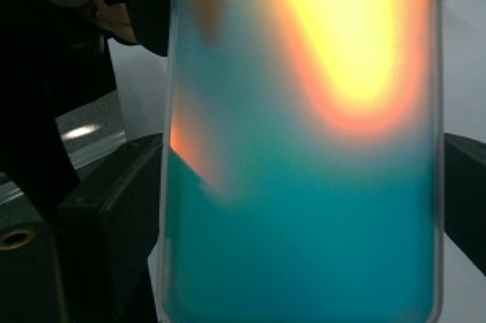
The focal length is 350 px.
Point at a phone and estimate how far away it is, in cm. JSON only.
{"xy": [306, 145], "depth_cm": 8.2}
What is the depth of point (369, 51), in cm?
8.4
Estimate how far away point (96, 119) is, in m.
1.545
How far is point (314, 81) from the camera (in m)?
0.083
